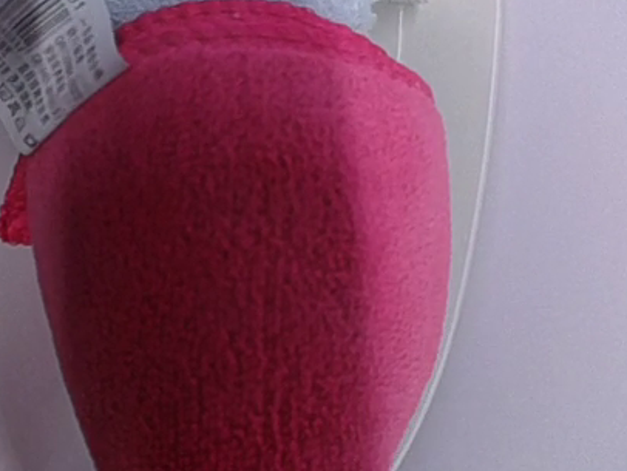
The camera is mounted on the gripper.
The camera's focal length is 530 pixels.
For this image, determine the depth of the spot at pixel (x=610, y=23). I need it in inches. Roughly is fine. 7in
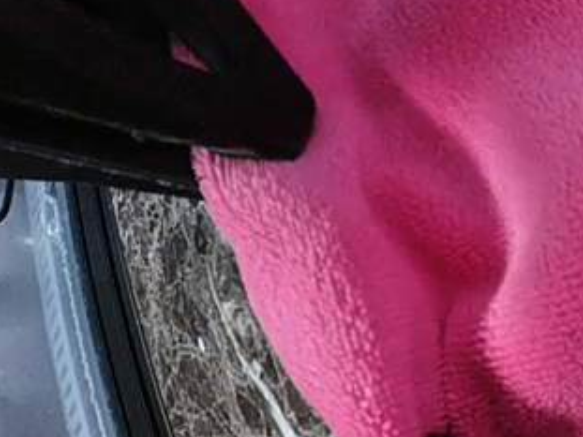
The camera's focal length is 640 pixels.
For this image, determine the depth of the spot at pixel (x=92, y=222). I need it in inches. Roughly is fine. 12in
